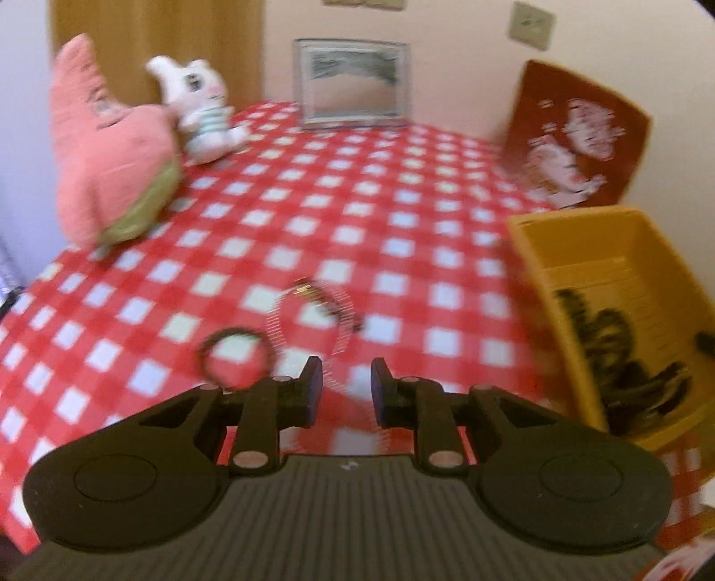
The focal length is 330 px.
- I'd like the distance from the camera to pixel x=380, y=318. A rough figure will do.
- 28 centimeters
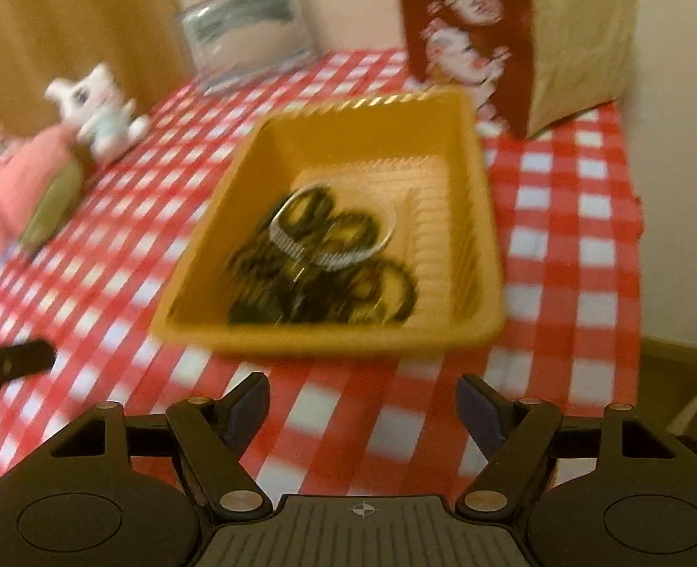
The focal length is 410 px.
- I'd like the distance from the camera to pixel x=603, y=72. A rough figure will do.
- 34 centimeters
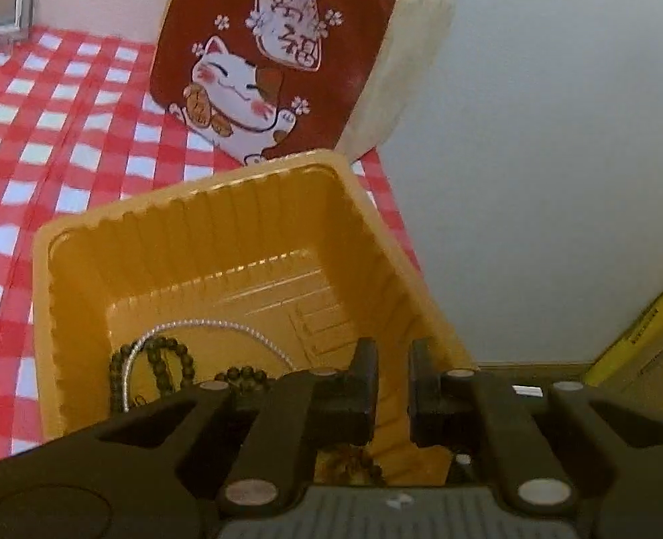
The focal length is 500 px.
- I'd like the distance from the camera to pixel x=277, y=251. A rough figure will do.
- 35 centimeters
